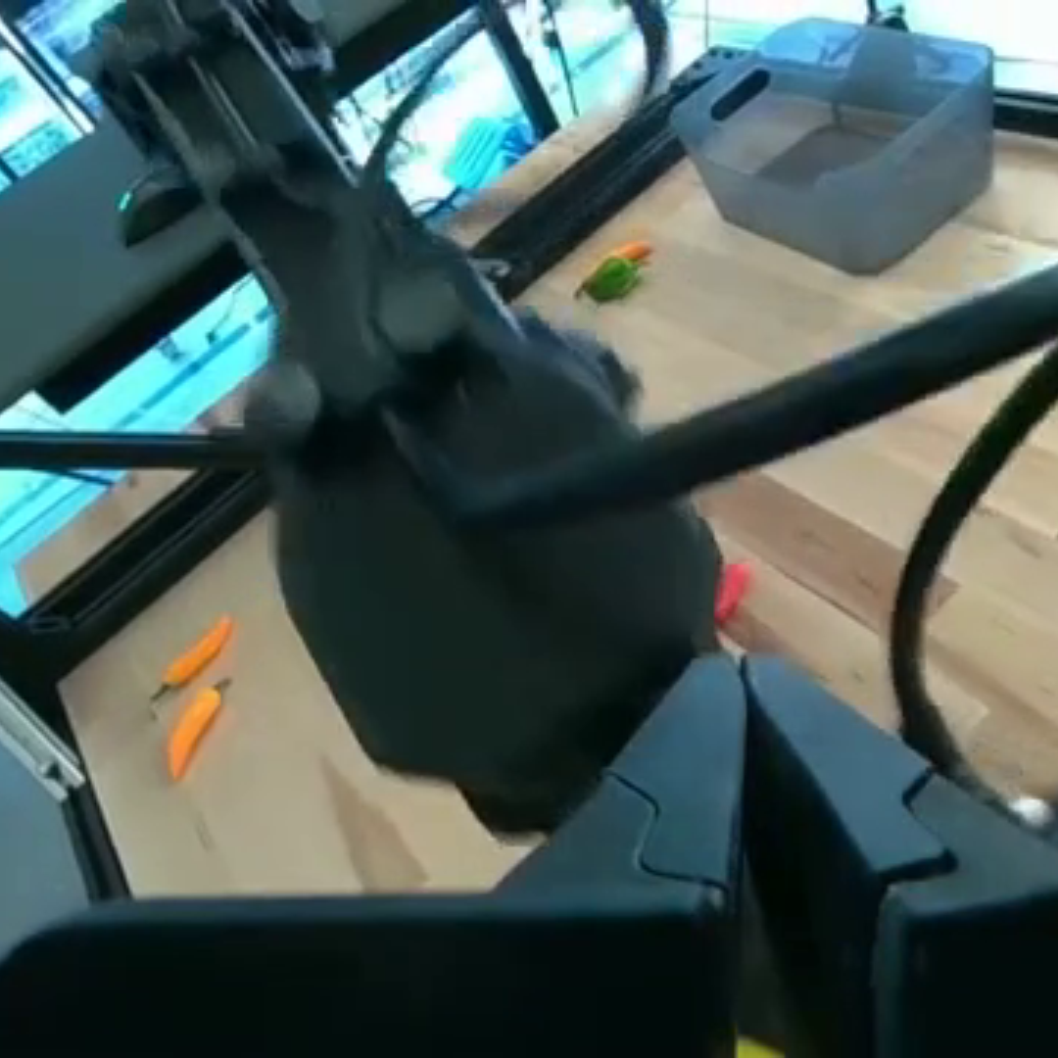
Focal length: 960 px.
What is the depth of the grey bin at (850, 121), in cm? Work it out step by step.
Real span: about 22.7 cm
Edge pixels: (675, 111), (992, 174)
Span in pixels = sqrt((992 - 675)^2 + (174 - 111)^2) = 323 px
Distance = focal length * real span / span in pixels = 960 * 22.7 / 323 = 67.5 cm
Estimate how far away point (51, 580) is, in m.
0.729
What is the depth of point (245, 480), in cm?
69.7
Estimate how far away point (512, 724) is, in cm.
13.6
